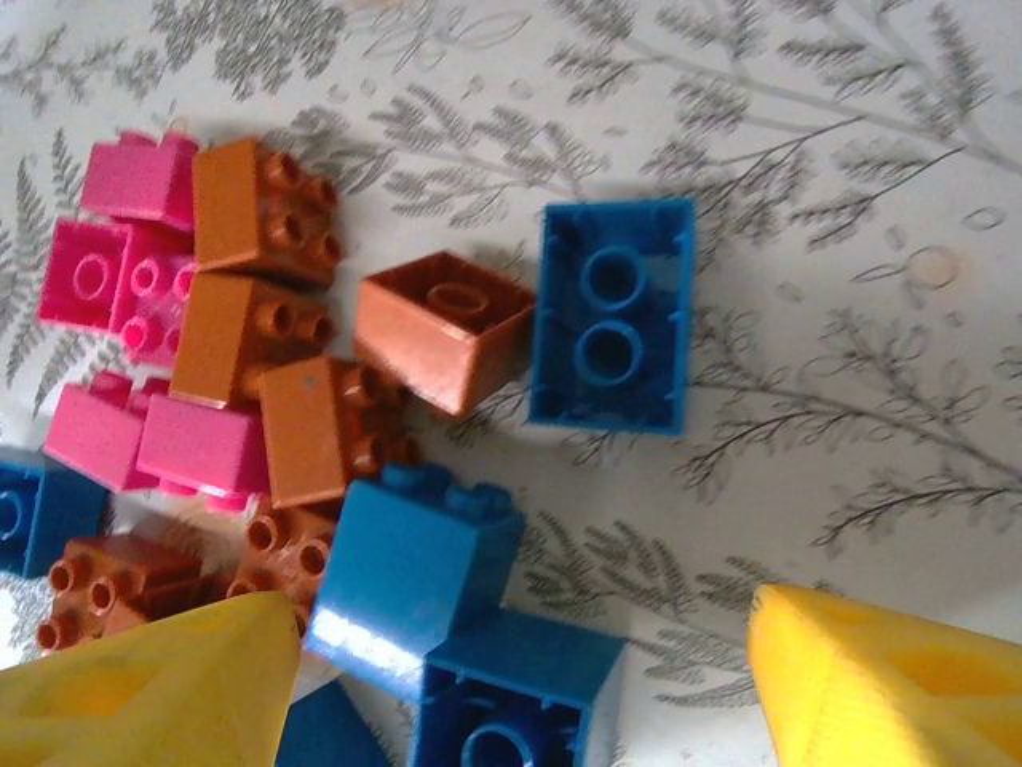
With x growing to the right, is centre_x minus the pink brick at 93,438's x greater than zero?
Yes

Would swinging the camera right bring the pink brick at 93,438 closer to the middle of the image?
No

